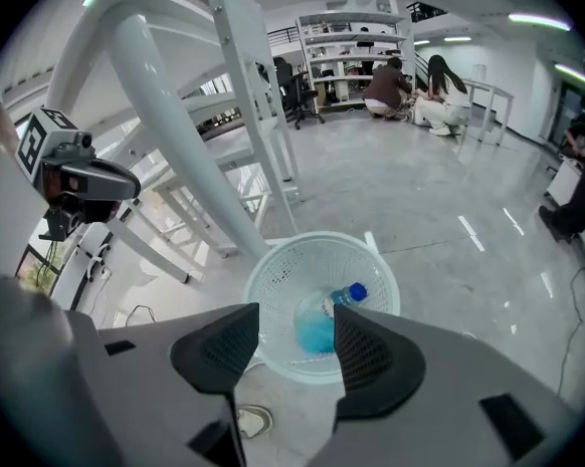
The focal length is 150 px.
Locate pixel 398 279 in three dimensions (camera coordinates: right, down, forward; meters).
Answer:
(0.362, 0.161, 0.443)

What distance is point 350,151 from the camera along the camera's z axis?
1.119 m

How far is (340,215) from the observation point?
694mm

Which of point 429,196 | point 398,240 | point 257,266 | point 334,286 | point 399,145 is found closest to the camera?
point 257,266

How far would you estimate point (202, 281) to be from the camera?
65.5 centimetres

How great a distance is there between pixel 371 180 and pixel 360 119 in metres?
1.750

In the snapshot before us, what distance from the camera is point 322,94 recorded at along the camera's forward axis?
2.051 meters

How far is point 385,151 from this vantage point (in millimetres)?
1012

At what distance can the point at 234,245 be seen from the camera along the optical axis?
657mm

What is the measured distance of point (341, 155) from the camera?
1.095 metres

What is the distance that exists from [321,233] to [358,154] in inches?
42.02

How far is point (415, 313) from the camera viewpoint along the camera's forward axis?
35.9 centimetres

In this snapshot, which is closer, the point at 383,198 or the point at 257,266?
the point at 257,266

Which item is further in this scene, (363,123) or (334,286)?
(363,123)

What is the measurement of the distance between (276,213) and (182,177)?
608mm

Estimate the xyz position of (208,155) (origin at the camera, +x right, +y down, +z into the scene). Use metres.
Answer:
(-0.151, -0.139, 0.233)

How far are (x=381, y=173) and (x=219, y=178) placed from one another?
944mm

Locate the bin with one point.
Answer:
(274, 277)
